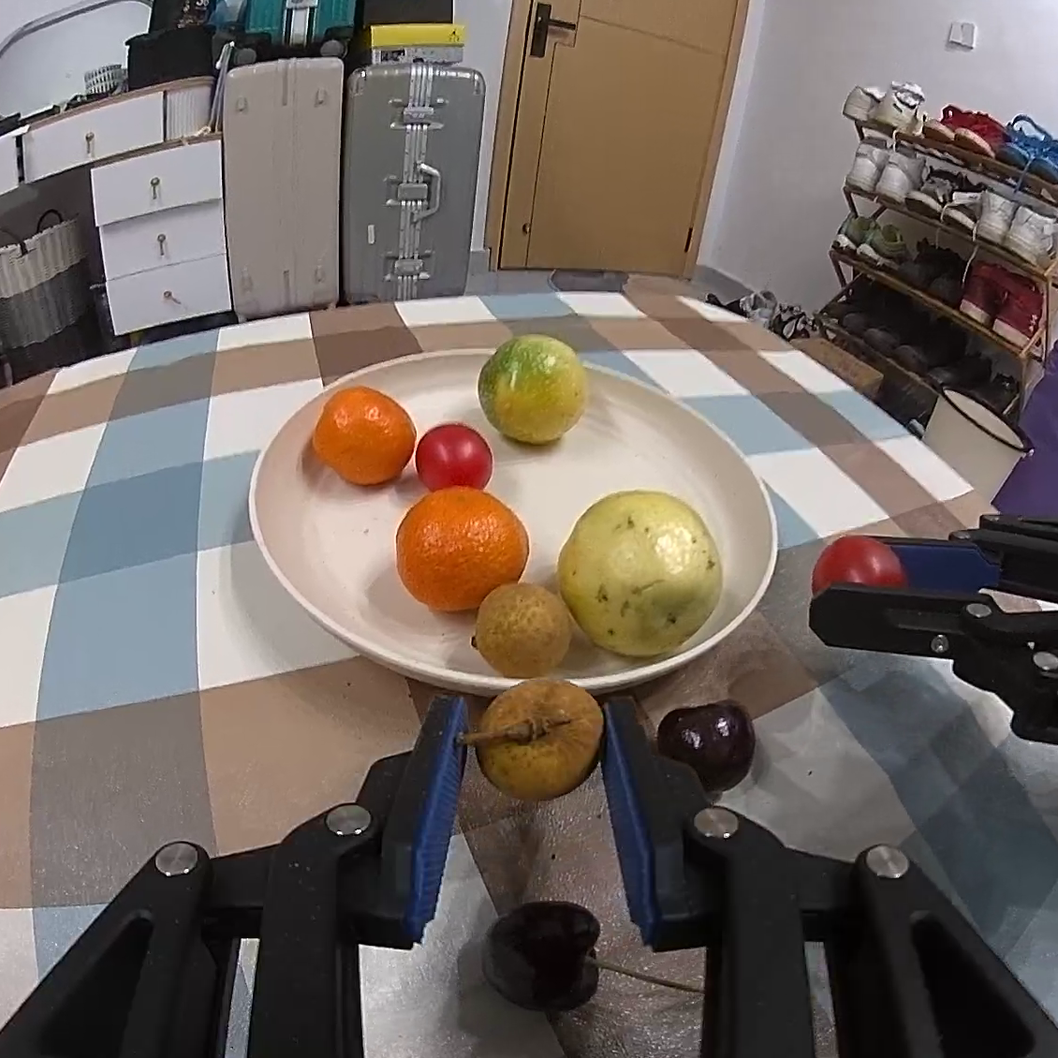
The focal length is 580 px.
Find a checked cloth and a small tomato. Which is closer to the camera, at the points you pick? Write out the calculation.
Checked cloth: pixel (79, 576), depth ≈ 20.9 cm
Small tomato: pixel (454, 456), depth ≈ 24.9 cm
Comparison: 20.9 < 24.9
Answer: checked cloth
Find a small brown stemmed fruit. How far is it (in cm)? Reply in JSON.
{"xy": [541, 739], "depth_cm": 10.4}
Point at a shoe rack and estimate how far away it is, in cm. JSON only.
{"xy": [949, 228], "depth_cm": 112.2}
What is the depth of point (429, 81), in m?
1.13
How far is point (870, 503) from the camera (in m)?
0.33
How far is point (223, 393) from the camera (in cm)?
32.7
